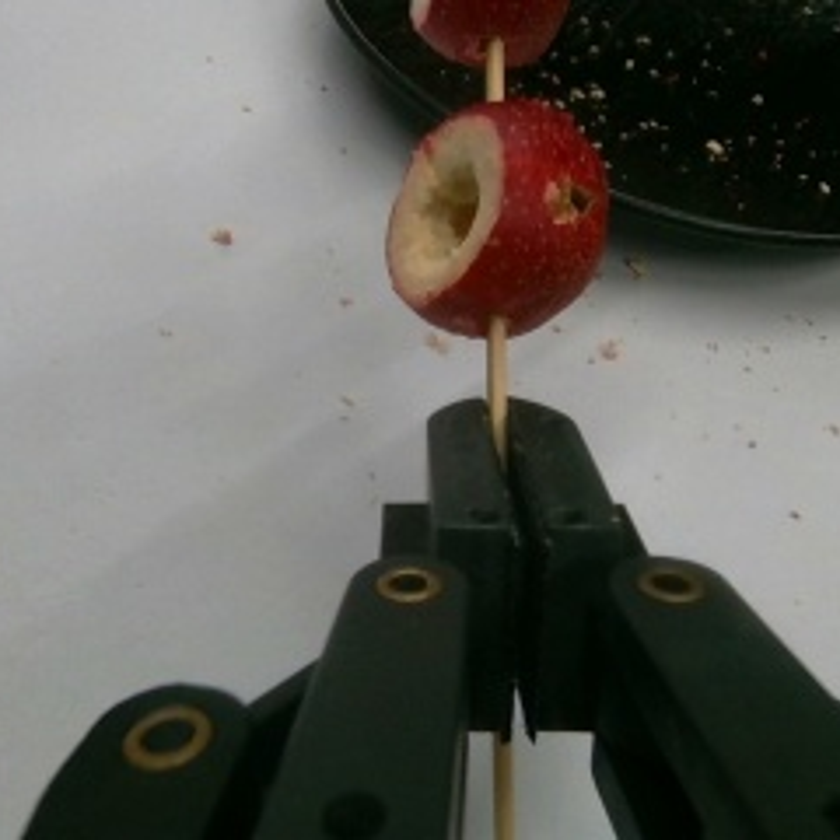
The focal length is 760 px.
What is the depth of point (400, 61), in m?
0.18
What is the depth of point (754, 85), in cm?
22.3
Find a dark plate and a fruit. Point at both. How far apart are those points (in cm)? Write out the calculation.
Dark plate: pixel (827, 127), depth ≈ 21.2 cm
Fruit: pixel (495, 236), depth ≈ 7.9 cm
Difference in the image plane ≈ 12.5 cm
Depth difference = 21.2 − 7.9 = 13.3 cm
Distance = √(difference in the image plane² + depth difference²) = √(12.5² + 13.3²) = 18.3 cm
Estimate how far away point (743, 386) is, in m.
0.17
